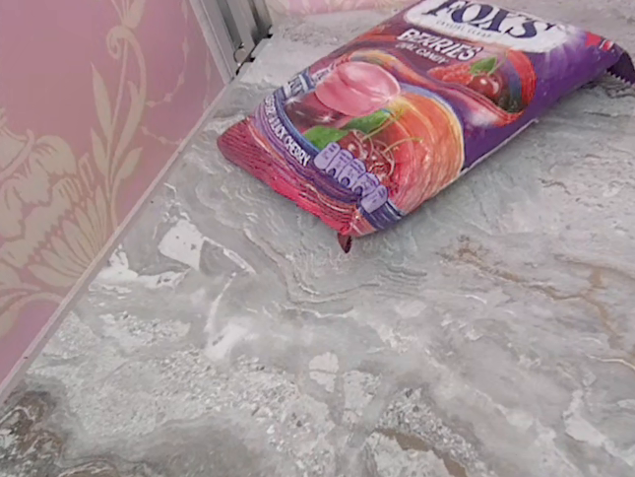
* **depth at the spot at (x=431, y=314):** 239mm
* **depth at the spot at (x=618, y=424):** 187mm
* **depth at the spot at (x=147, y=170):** 456mm
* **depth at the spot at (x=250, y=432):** 227mm
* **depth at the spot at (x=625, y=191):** 254mm
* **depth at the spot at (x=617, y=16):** 343mm
